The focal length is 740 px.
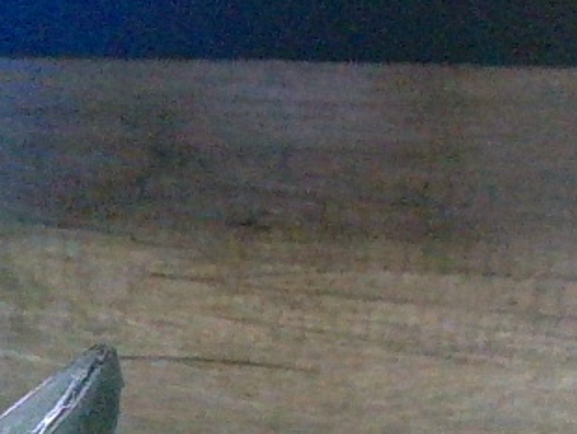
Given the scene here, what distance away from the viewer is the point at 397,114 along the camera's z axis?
0.20 meters

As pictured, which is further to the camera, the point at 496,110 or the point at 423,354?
the point at 423,354

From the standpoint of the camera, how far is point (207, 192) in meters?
0.22

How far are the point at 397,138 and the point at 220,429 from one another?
0.13 m

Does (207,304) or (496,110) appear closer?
(496,110)

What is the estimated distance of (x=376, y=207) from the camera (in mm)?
209

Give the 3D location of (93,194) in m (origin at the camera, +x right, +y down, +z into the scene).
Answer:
(-0.056, -0.007, 0.225)

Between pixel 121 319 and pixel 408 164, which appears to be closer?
pixel 408 164

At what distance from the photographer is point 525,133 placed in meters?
0.19

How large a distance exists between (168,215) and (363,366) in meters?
0.08

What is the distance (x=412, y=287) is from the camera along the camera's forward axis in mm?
219

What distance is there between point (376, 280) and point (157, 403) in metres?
0.09

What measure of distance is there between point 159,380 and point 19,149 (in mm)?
88

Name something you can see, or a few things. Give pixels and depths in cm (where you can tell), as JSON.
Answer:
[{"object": "dark rail", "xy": [373, 4]}, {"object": "wood-grain panel", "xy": [391, 310], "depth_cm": 22.5}]

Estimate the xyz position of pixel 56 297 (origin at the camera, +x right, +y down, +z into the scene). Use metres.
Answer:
(-0.073, 0.026, 0.247)

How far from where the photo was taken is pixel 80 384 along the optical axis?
92mm

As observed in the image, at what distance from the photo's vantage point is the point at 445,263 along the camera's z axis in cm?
21.3

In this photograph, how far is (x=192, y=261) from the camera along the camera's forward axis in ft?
0.75
